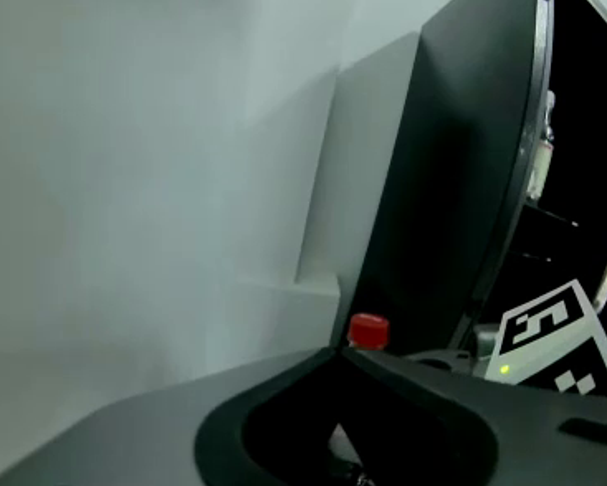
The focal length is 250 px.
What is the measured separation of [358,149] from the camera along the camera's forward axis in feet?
1.753

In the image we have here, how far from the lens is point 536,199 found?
0.947ft

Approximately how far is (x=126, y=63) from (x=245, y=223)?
1.226 ft

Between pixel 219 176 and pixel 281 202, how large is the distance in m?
0.130

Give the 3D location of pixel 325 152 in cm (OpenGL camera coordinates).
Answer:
(4.6, 20.2, -53.6)

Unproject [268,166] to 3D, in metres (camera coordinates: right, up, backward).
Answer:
(-0.068, 0.147, -0.467)

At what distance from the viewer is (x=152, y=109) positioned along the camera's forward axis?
387 millimetres

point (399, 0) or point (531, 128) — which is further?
point (399, 0)

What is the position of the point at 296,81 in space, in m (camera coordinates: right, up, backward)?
(-0.018, 0.302, -0.418)

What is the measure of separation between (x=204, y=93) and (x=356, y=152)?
1.108ft

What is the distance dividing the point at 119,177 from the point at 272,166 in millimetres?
293

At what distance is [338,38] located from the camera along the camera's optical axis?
39.3cm

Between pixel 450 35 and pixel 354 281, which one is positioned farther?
pixel 354 281

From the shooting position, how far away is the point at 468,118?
0.282 m

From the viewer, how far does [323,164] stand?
0.544m

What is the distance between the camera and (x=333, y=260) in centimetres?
62.0

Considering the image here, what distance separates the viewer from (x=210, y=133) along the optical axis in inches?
16.33

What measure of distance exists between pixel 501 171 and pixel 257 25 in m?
0.452

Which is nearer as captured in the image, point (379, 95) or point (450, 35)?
point (450, 35)

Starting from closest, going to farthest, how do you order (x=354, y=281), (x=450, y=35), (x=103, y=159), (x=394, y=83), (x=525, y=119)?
(x=525, y=119) < (x=450, y=35) < (x=103, y=159) < (x=394, y=83) < (x=354, y=281)

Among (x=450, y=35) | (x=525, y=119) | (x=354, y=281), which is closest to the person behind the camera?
(x=525, y=119)

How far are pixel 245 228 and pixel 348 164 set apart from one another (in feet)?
0.880

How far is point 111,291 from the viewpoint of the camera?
47.7 cm
